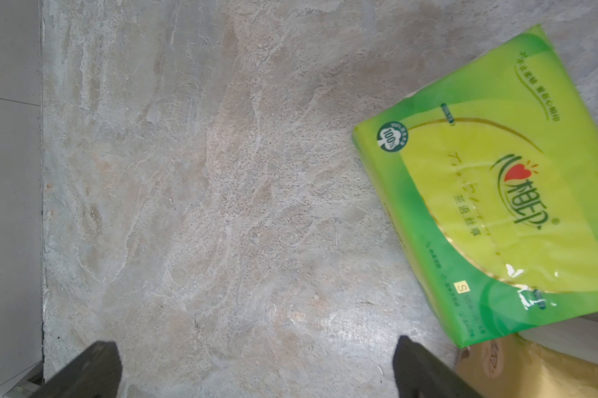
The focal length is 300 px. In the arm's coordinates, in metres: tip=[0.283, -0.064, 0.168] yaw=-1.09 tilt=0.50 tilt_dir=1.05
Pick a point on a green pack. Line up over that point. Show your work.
Green pack: pixel (525, 233)
Going straight down, the gripper lands at: (314, 235)
Error right in the image ≈ 0.109 m
Error up in the image ≈ 0.023 m
Image right, in the arm's axes = (cos(yaw), sin(yaw)) = (cos(-1.09), sin(-1.09)) = (0.462, -0.887)
Image up, in the arm's axes = (-sin(yaw), cos(yaw)) = (0.887, 0.462)
Move = error right × image right + error up × image up = 0.109 × (0.462, -0.887) + 0.023 × (0.887, 0.462) = (0.071, -0.086) m
Target = tip + move = (0.283, -0.064) + (0.071, -0.086) = (0.354, -0.150) m
Distance to move = √(0.071² + (-0.086)²) = 0.112 m
Lined up already (within 0.02 m)? 0.112 ≥ 0.02, so no
